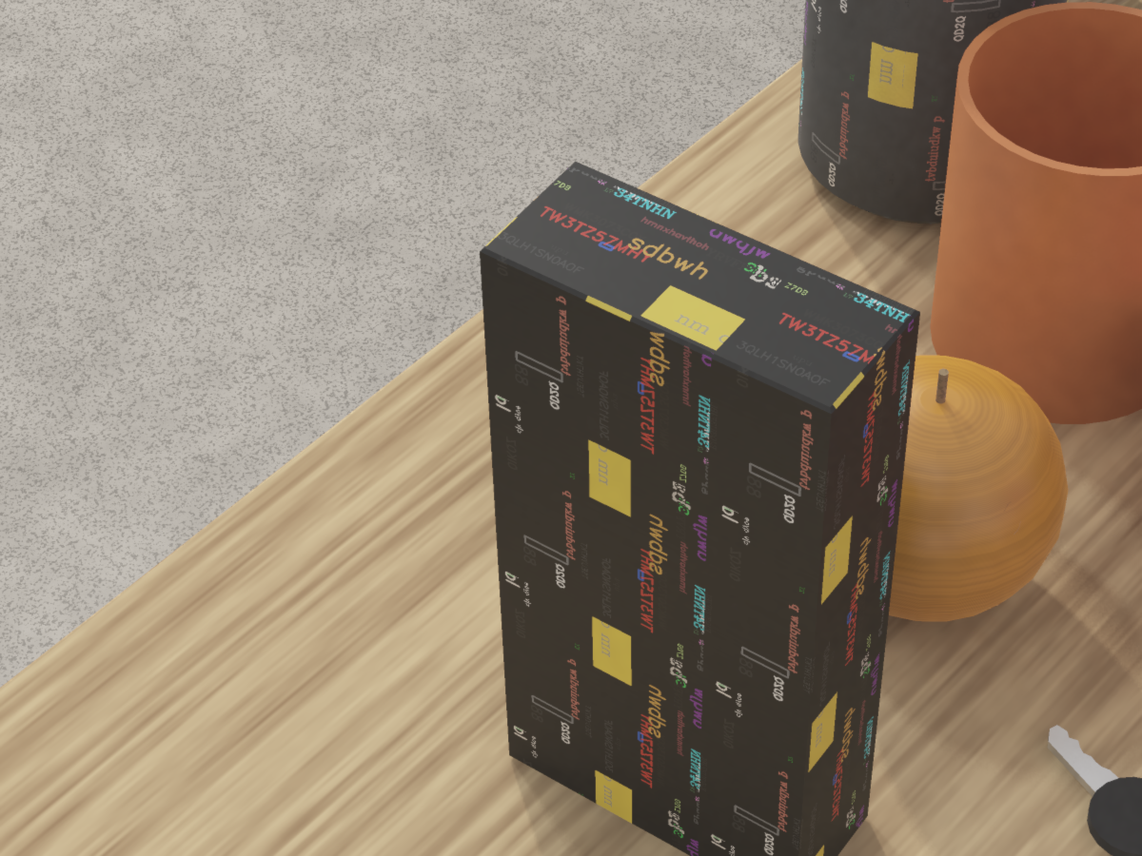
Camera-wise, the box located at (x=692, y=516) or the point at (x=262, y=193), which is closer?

The box located at (x=692, y=516).

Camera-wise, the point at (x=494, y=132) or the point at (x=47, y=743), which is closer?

The point at (x=47, y=743).

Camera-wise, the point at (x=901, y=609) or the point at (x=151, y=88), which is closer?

The point at (x=901, y=609).

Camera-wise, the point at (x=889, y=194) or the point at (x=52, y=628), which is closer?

The point at (x=889, y=194).

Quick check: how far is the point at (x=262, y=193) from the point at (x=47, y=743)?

154 centimeters.

